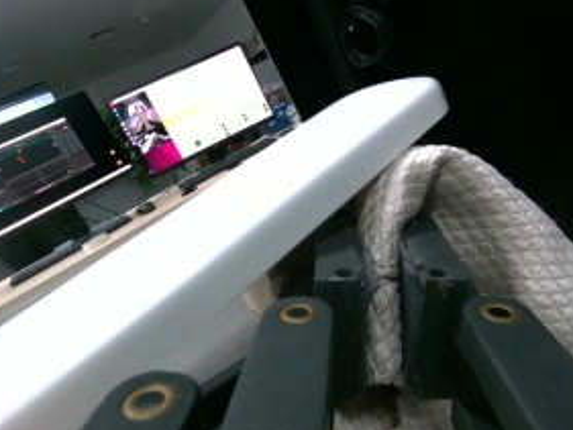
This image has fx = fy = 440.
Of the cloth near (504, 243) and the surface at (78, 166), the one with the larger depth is the surface at (78, 166).
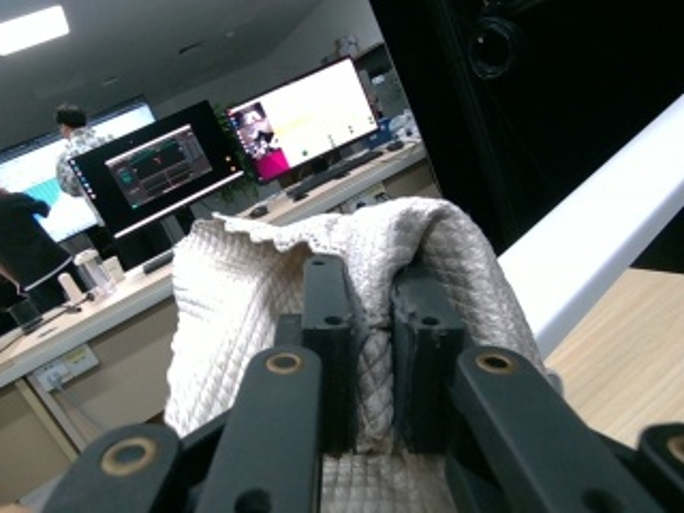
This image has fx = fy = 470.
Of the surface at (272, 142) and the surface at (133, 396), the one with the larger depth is the surface at (272, 142).
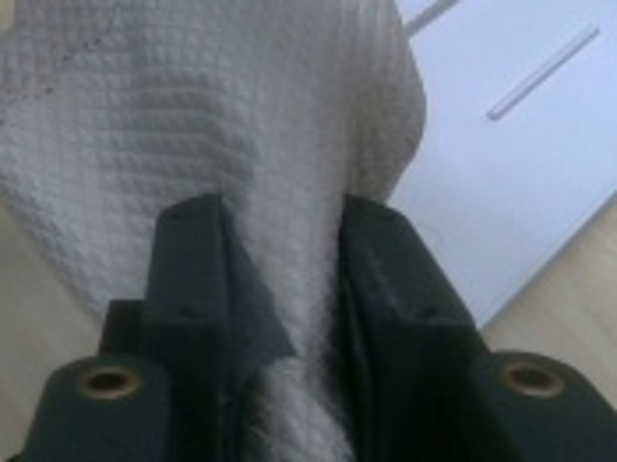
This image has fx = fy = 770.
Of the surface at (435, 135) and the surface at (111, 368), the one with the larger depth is the surface at (435, 135).
